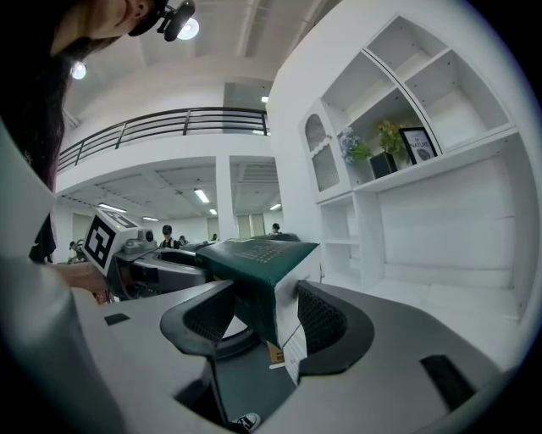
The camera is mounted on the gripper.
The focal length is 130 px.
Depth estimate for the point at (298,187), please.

~152 cm

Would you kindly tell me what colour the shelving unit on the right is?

The shelving unit is white.

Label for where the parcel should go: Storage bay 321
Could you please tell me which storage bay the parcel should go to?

Storage bay 321

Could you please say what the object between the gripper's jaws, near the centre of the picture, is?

It is a box.

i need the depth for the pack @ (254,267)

~10 cm

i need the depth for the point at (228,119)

~222 cm

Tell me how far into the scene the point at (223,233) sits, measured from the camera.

~168 cm

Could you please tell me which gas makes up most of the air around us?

Nitrogen

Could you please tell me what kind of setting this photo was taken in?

A large, white indoor room

